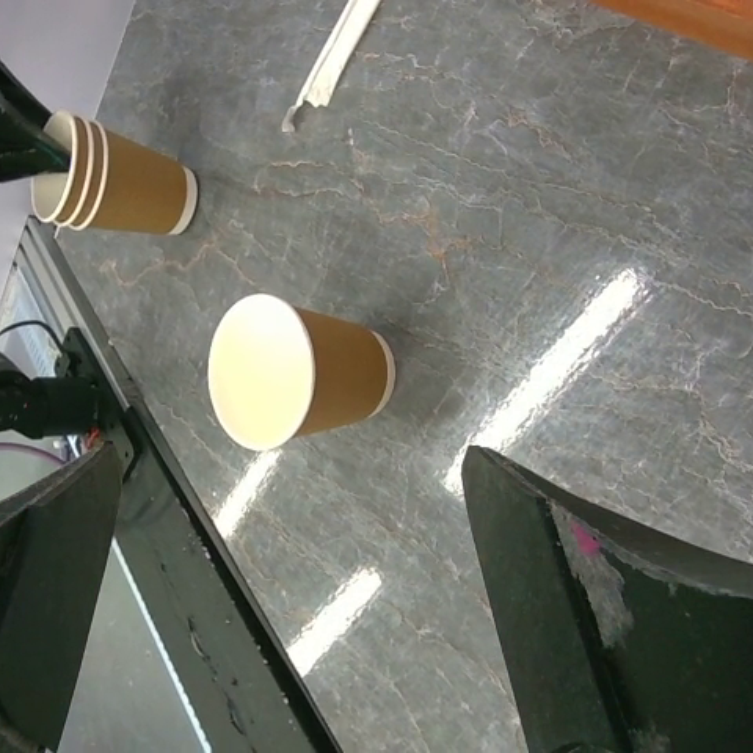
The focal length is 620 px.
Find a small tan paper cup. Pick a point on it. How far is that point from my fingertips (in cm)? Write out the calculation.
Where the fingertips would meet: at (290, 463), depth ≈ 14.9 cm
Small tan paper cup: at (292, 372), depth ≈ 32.9 cm
Forward = object depth − fingertip depth = 32.9 − 14.9 = 18.0 cm
Right of the fingertips ≈ -0.1 cm
Down from the fingertips ≈ -2.4 cm
Total distance = √(forward² + right² + down²) = √(18.0² + (-0.1)² + (-2.4)²) = 18.2 cm
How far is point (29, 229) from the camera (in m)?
0.814
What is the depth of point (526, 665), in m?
0.111
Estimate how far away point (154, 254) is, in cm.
59.7
